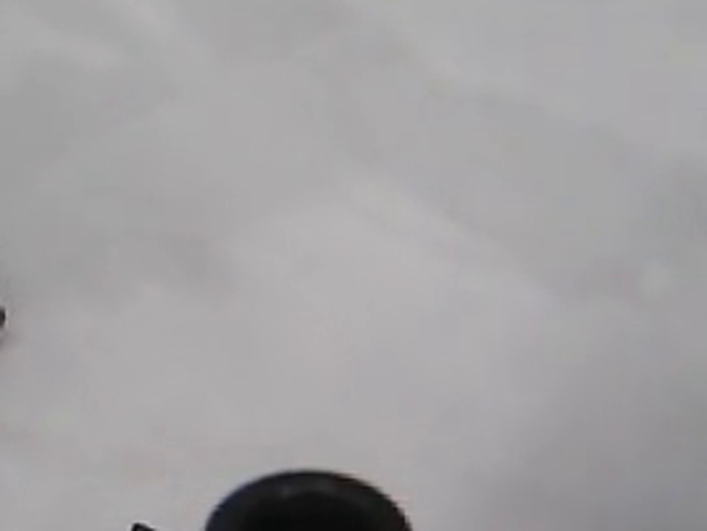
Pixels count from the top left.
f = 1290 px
[INFO] point (613, 445) distance from lens: 36.2 cm.
[INFO] spatial distance point (695, 408) to point (700, 1): 27.4 cm.
[INFO] distance camera to point (695, 408): 38.5 cm.
